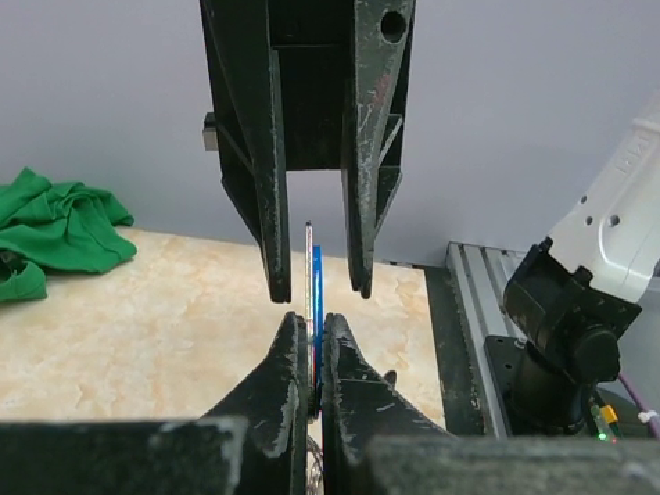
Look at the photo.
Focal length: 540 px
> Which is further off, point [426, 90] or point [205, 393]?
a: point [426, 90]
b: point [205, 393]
a
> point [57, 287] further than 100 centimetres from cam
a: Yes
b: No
b
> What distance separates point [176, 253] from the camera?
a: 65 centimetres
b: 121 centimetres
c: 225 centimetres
a
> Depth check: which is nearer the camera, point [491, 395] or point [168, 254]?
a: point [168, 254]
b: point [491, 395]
b
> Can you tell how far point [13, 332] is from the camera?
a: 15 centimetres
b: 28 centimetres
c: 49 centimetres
c
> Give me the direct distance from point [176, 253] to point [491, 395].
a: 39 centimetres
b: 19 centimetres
a
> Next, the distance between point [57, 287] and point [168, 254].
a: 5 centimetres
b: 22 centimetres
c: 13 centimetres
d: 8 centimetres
c
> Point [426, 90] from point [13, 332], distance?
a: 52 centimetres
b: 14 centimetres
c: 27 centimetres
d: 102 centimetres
a
